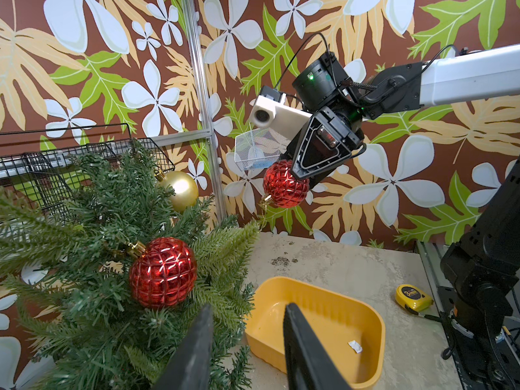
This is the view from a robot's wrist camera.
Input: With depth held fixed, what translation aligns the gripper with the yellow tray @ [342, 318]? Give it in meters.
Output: right by 0.193, down by 0.333
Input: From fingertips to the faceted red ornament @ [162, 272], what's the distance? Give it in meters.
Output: 0.099
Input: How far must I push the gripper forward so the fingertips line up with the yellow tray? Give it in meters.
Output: 0.229
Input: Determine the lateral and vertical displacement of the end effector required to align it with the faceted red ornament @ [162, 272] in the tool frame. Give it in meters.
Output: left by 0.066, down by 0.039
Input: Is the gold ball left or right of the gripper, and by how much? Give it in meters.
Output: left by 0.091
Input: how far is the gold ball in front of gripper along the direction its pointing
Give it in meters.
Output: 0.194
